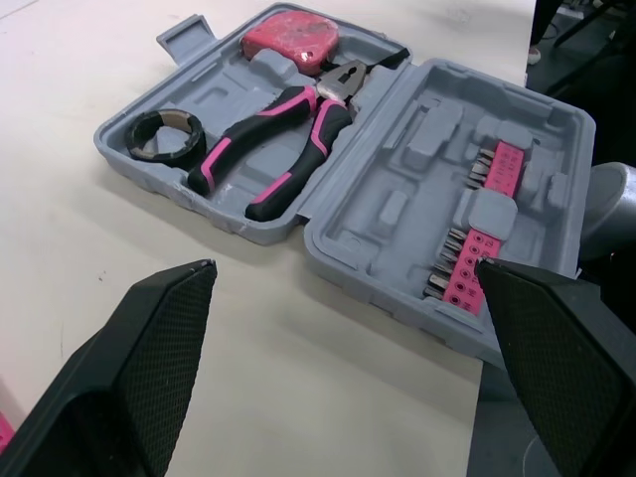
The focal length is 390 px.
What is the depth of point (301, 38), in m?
0.273
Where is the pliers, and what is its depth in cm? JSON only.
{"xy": [328, 98], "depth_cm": 24.2}
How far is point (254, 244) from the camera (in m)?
0.191
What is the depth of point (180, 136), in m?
0.218
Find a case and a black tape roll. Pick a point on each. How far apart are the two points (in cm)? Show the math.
Case: pixel (383, 203), depth ≈ 20.2 cm
Black tape roll: pixel (142, 129), depth ≈ 21.5 cm
Offset in the image plane ≈ 13.8 cm
Depth offset = 21.5 − 20.2 = 1.3 cm
Total distance = √(offset in the image plane² + depth offset²) = √(13.8² + 1.3²) = 13.9 cm
